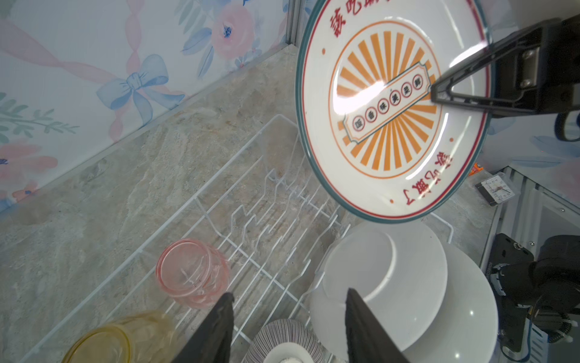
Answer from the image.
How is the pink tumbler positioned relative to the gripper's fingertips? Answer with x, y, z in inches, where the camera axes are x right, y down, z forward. [-4.3, 1.7, 5.8]
